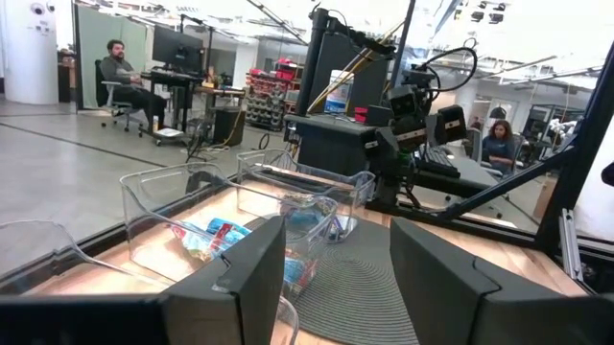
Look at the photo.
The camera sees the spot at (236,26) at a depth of 4.3 metres.
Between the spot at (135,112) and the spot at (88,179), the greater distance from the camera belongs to the spot at (135,112).
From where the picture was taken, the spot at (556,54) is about 3.5 metres away.
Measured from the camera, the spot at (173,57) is 3.4 metres away.
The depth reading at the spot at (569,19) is 3.4 metres.
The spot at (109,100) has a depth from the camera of 3.7 metres.
